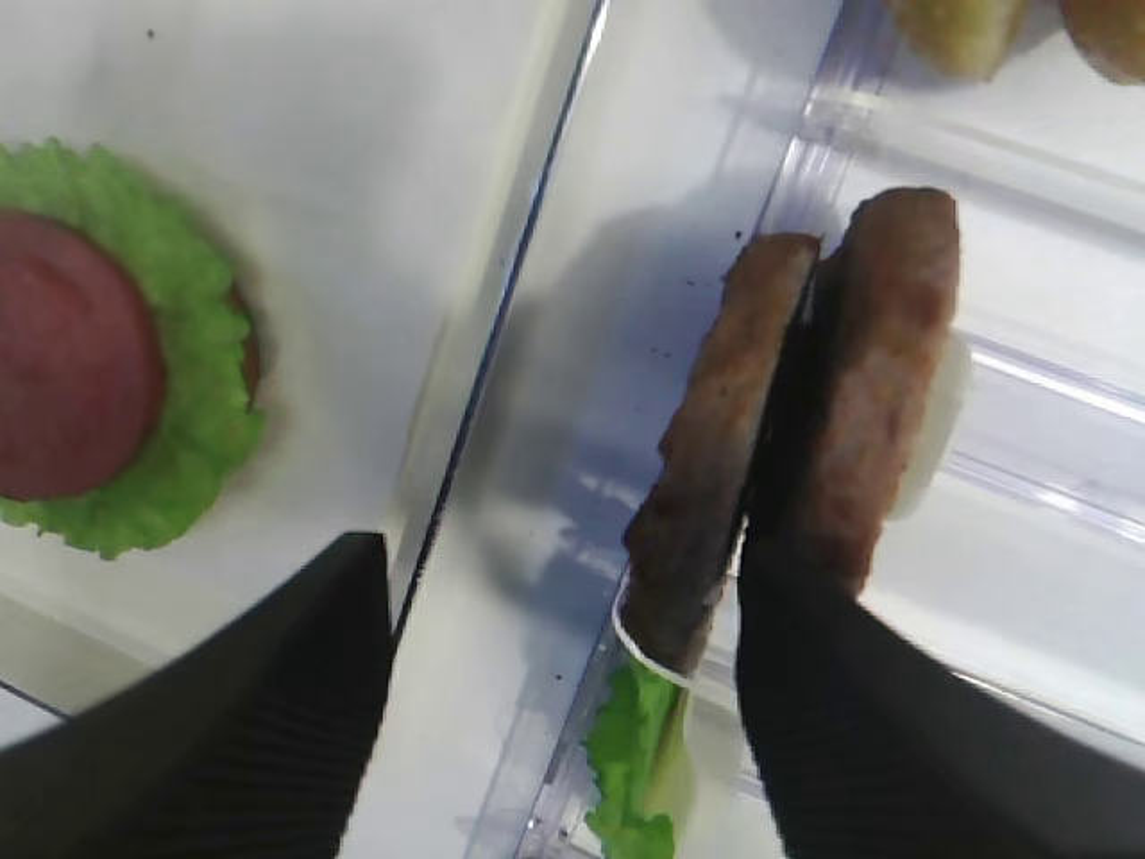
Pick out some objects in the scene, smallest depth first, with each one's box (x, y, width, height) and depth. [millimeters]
- brown meat patty: [787, 188, 172, 404], 136 mm
- brown meat patty: [621, 234, 198, 439], 146 mm
- clear plastic container: [517, 2, 628, 857], 222 mm
- green lettuce leaf: [0, 141, 263, 417], 242 mm

